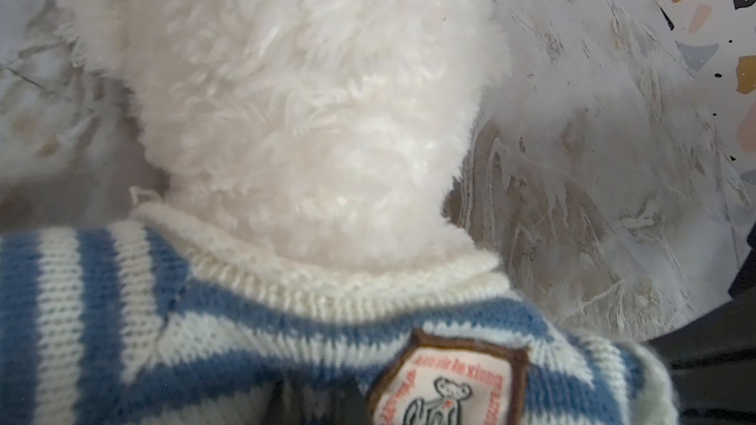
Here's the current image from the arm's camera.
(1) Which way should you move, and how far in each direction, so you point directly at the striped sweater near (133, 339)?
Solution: 3.3 cm left, 2.3 cm up
